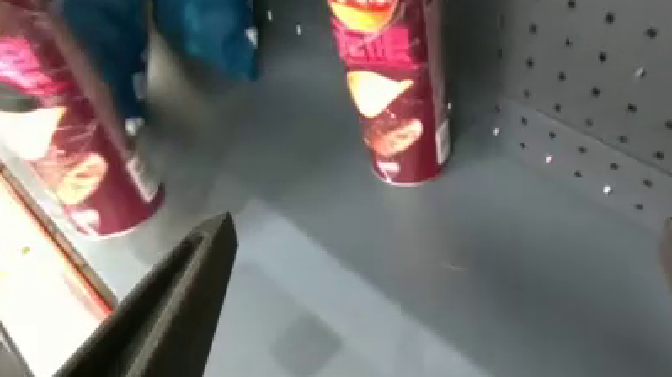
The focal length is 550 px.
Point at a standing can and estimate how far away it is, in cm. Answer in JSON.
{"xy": [388, 58], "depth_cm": 33.6}
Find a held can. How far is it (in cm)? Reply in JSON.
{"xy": [27, 84], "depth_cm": 27.7}
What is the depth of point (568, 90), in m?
0.345
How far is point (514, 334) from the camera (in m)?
0.361
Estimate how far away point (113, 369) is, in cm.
8.4
